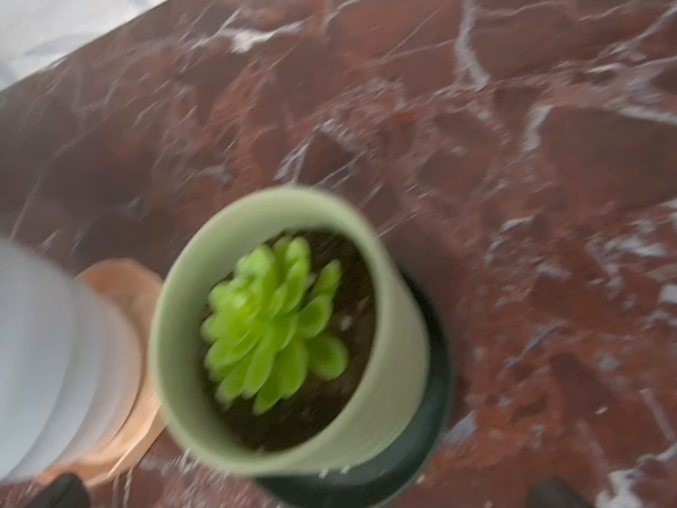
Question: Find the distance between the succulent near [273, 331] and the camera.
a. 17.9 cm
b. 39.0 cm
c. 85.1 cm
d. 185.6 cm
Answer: a. 17.9 cm

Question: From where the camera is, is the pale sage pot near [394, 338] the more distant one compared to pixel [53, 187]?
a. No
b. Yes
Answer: a. No

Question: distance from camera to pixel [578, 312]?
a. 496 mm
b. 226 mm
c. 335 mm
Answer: b. 226 mm

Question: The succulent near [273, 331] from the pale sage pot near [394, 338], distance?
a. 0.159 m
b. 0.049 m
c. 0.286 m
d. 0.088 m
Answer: b. 0.049 m

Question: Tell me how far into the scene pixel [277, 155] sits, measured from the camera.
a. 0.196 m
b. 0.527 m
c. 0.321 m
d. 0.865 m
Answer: c. 0.321 m

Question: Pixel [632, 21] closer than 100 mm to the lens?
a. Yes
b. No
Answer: b. No

